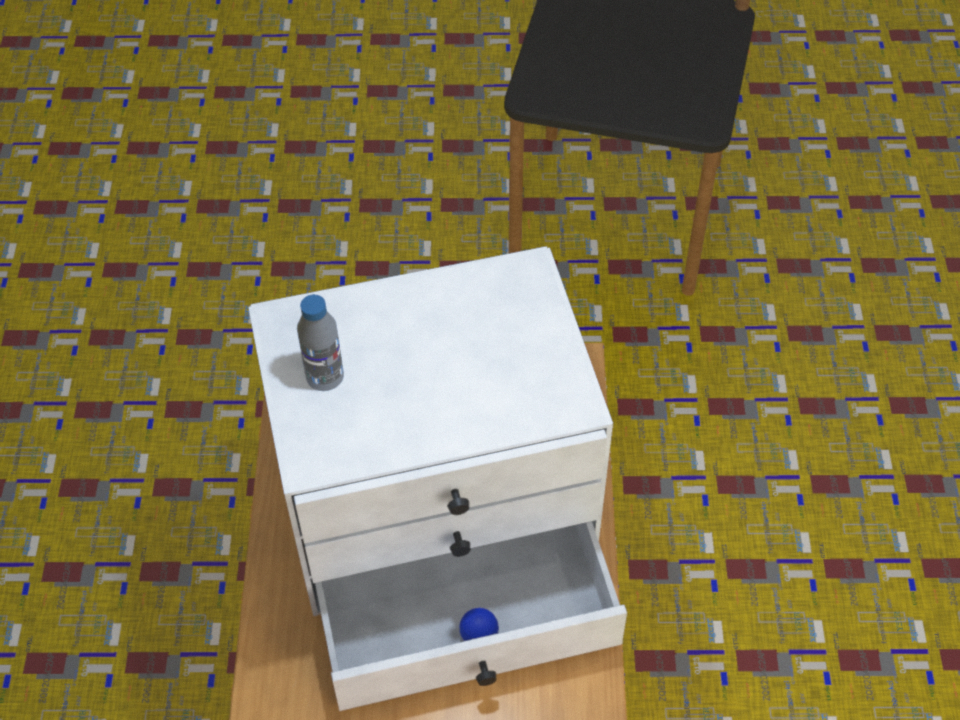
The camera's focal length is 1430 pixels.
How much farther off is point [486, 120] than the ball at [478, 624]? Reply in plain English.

My estimate is 1.49 m.

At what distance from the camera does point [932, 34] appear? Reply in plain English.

It's 3.52 m away.

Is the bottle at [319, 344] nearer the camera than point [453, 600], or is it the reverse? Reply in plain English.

Going with the bottle at [319, 344].

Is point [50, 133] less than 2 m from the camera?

no

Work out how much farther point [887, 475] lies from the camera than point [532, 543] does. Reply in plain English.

My estimate is 0.78 m.

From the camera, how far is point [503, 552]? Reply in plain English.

That's 1.99 m.

